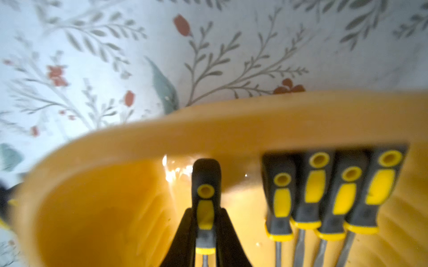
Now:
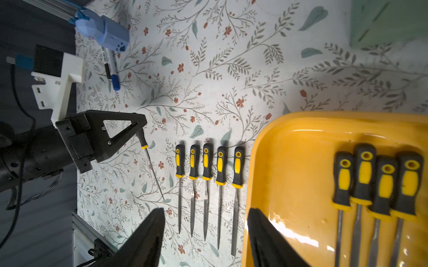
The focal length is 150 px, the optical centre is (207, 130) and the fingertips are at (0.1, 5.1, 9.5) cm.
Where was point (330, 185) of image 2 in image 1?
[263, 203]
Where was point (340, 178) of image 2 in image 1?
[276, 203]
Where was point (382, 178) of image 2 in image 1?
[340, 189]
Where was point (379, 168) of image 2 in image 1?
[337, 176]
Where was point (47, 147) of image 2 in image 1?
out of view
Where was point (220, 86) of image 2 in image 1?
out of view
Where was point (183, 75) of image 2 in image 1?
out of view
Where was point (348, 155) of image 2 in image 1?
[289, 162]
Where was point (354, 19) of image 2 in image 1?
out of view
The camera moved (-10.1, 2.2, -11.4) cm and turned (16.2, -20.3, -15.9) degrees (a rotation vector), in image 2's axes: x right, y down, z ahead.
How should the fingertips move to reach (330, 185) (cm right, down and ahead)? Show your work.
Same point in image 1: (263, 203)
Lens distortion: small
With the camera's turn undone = (263, 203) rotated by (-16.2, 20.3, 15.9) degrees = (318, 325)
Parallax in y = 325 - 185 = 140 px
Pixels from centre = 325 - 130 = 195 px
Depth = (focal length * move down - pixels from centre * move ahead) / parallax = (150 * 2.2 - 195 * (-11.4)) / 140 = (330 - (-2223)) / 140 = 2553 / 140 = 18.2 cm
Right of the camera: about 15.0 cm
Down from the camera: about 6.2 cm
From the fingertips = (right, down, depth) - fingertips = (15.0, 6.2, 18.2) - (0.1, 5.1, 9.5) = (14.9, 1.1, 8.7) cm
Is that point where the fingertips would close? no
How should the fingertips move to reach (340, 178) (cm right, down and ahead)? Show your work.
Same point in image 1: (276, 203)
Lens distortion: small
With the camera's turn undone = (276, 203) rotated by (-16.2, 20.3, 15.9) degrees = (343, 340)
Parallax in y = 340 - 178 = 162 px
Pixels from centre = 340 - 130 = 210 px
Depth = (focal length * move down - pixels from centre * move ahead) / parallax = (150 * 2.2 - 210 * (-11.4)) / 162 = (330 - (-2394)) / 162 = 2724 / 162 = 16.8 cm
Right of the camera: about 15.0 cm
Down from the camera: about 5.0 cm
From the fingertips = (right, down, depth) - fingertips = (15.0, 5.0, 16.8) - (0.1, 5.1, 9.5) = (14.9, -0.1, 7.3) cm
Is that point where the fingertips would close? no
